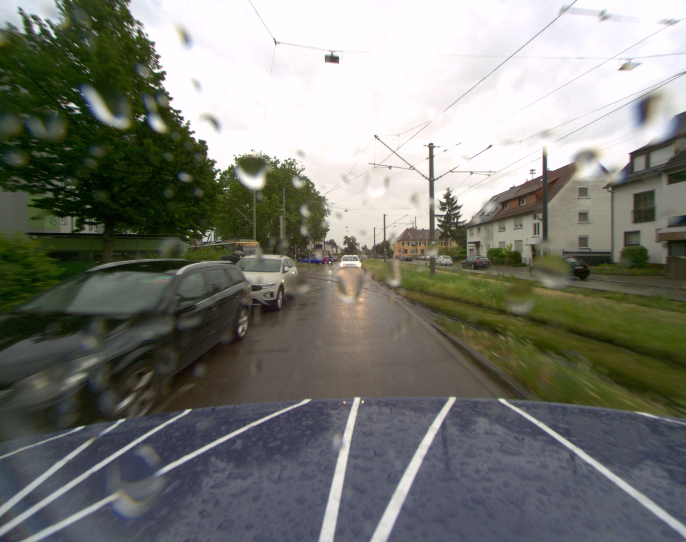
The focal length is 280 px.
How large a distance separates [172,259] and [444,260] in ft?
118

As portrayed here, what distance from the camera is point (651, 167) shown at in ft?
61.0

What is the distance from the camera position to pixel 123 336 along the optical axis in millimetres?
2995

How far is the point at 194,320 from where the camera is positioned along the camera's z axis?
3730 mm

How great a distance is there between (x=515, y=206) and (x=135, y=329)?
136 ft

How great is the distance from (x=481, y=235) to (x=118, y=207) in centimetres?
4549

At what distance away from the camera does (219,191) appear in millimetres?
12225

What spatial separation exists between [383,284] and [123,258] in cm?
1160

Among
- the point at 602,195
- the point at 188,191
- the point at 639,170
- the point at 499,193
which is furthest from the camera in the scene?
the point at 499,193

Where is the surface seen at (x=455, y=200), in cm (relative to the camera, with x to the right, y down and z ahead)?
(2262, -1407, 5437)

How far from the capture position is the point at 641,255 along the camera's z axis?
18.1m

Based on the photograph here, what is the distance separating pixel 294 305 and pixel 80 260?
946 centimetres

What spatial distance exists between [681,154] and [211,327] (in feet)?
90.9

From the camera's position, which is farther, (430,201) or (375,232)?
(375,232)

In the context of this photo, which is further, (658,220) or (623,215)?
(623,215)

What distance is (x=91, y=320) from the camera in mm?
3997

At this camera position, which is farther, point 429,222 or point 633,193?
point 633,193

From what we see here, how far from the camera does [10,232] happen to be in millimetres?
18028

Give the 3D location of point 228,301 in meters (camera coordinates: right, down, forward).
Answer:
(-1.88, 0.49, 4.83)

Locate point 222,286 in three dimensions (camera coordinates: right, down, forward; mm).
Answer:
(-2020, 256, 4911)

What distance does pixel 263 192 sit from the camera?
47773 millimetres

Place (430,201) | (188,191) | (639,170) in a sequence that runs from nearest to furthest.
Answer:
(188,191), (430,201), (639,170)

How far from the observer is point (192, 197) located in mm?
10535
